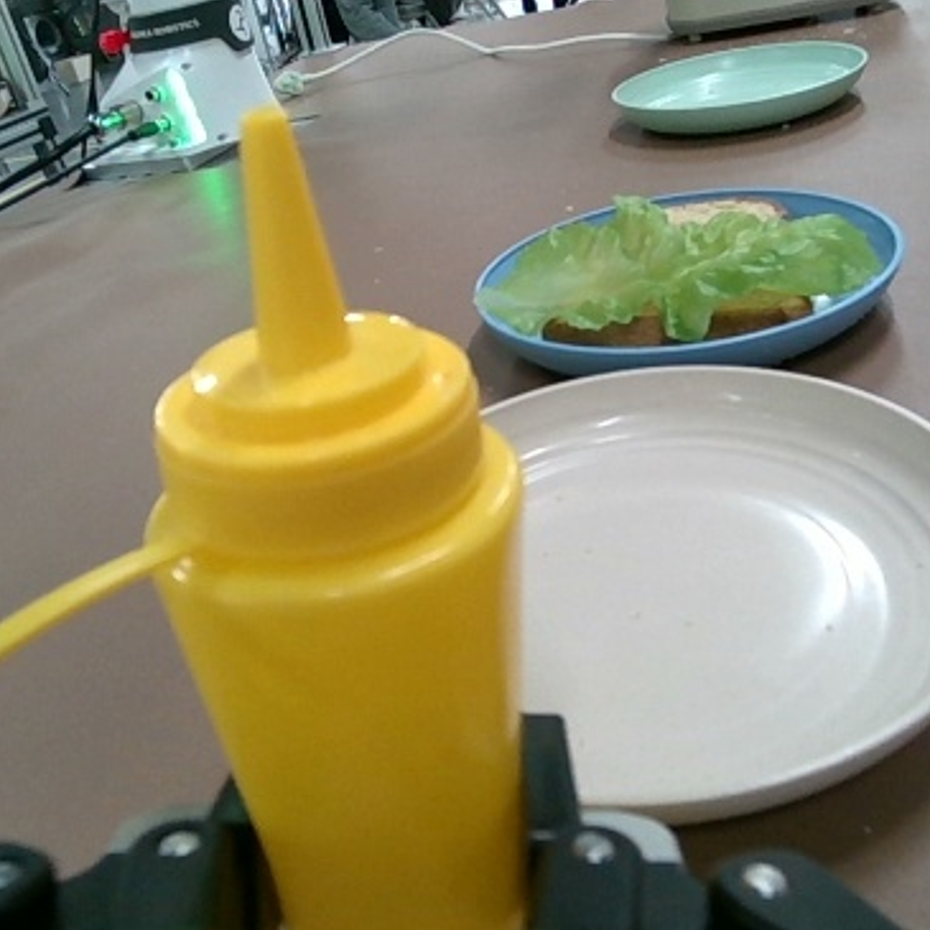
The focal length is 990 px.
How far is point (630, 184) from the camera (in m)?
0.670
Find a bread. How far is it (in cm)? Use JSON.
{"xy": [758, 312], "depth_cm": 41.1}
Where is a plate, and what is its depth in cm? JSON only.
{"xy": [773, 561], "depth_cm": 29.6}
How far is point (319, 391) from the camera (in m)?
0.096
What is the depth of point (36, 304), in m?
0.692
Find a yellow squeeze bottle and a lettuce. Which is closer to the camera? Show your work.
Yellow squeeze bottle: pixel (342, 485), depth ≈ 9.3 cm
Lettuce: pixel (587, 273), depth ≈ 44.3 cm
Comparison: 9.3 < 44.3
Closer to the camera: yellow squeeze bottle
